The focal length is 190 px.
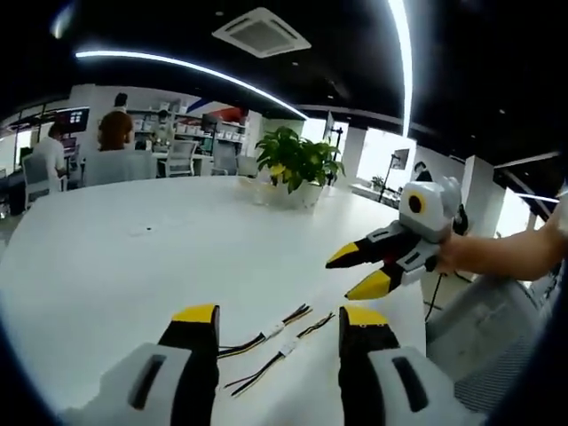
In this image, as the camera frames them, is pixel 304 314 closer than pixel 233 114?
Yes

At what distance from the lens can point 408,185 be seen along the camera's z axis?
201 mm

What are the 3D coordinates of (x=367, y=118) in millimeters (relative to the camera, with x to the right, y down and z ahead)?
(2649, -3154, 4670)

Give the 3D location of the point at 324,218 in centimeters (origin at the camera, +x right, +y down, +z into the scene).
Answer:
(17.2, -1.0, 73.8)

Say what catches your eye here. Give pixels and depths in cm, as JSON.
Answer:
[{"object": "white table", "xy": [133, 267], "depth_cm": 23.7}, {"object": "potted plant", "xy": [297, 164], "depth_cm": 69.2}]

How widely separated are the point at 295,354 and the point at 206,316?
0.157 m

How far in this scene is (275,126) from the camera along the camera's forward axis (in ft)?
20.592

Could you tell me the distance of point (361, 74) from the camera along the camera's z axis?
246.1 centimetres

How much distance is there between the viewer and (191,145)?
254.2cm

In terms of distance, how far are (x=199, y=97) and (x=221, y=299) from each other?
629.0 centimetres

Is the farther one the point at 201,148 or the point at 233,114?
the point at 233,114

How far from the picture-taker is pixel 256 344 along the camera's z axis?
18.4 cm

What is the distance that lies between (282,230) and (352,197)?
1213 millimetres

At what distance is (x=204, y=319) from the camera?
0.078 m

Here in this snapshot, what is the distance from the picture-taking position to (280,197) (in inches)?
29.71

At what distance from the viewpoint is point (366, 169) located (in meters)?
4.942

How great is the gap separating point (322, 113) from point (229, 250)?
6.297 meters

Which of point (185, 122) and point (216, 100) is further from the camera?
point (216, 100)
